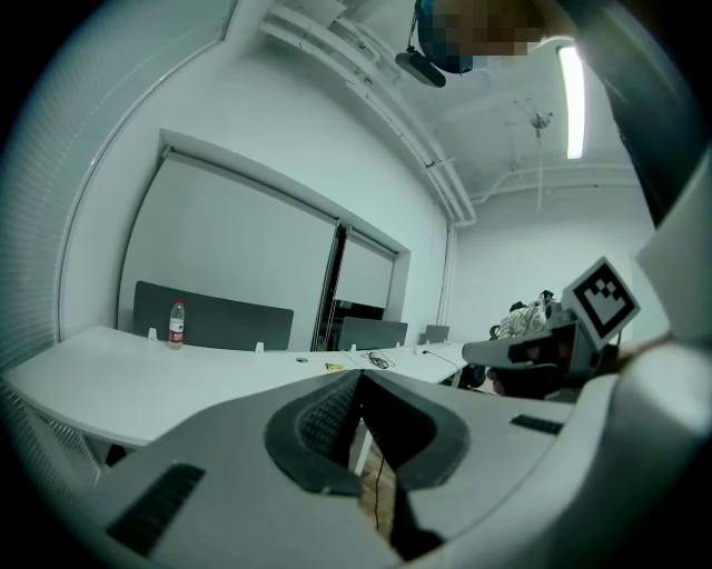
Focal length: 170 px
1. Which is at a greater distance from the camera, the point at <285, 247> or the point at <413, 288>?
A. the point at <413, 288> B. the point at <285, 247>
A
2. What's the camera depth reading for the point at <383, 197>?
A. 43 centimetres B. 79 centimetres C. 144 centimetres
C
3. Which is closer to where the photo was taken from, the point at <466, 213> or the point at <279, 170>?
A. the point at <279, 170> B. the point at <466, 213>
A
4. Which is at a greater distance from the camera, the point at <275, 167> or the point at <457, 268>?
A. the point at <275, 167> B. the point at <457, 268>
B
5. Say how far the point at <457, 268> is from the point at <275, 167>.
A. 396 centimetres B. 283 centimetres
B
